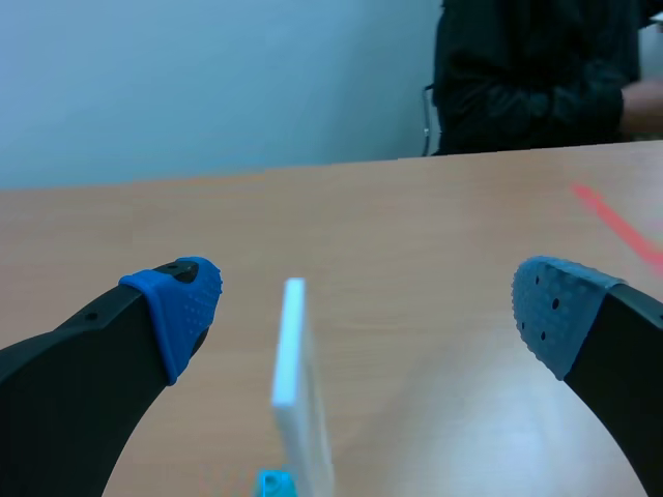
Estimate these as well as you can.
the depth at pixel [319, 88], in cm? approx. 68.0 cm
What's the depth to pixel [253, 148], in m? approx. 0.691 m
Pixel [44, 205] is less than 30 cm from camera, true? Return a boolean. false
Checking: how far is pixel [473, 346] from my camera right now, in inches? approx. 10.9 in
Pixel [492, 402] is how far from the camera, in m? approx. 0.245 m
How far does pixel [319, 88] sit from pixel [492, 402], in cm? approx. 58.3 cm
